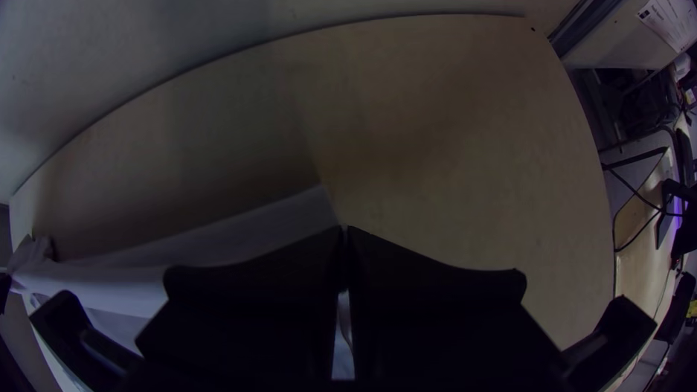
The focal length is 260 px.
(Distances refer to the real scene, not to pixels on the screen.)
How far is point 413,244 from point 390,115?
0.100 m

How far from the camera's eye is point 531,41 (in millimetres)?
201

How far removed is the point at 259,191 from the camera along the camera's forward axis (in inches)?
7.29

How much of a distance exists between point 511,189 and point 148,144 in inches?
13.15

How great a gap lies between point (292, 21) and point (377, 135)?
137mm

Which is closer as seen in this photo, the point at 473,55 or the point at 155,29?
the point at 155,29

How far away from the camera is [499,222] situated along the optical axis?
0.184 metres

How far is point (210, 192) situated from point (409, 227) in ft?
0.516

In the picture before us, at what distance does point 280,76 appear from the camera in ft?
0.635

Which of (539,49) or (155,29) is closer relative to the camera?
(155,29)

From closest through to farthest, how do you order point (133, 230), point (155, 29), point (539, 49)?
point (155, 29), point (133, 230), point (539, 49)

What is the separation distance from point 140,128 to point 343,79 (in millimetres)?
209

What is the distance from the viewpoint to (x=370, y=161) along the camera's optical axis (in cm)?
18.8

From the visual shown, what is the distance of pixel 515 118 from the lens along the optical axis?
0.192 metres

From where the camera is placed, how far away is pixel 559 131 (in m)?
0.192

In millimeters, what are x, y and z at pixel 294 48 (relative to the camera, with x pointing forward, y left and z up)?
(196, 48, 129)

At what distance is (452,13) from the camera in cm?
21.1

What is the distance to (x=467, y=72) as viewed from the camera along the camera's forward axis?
196mm

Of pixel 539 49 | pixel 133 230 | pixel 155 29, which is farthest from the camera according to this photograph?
pixel 539 49

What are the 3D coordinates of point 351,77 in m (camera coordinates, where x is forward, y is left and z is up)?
(0.194, -0.003, 0.096)

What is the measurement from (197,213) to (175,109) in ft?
0.335

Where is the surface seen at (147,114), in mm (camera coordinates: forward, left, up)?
(190, 204, 75)

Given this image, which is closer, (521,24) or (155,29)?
(155,29)
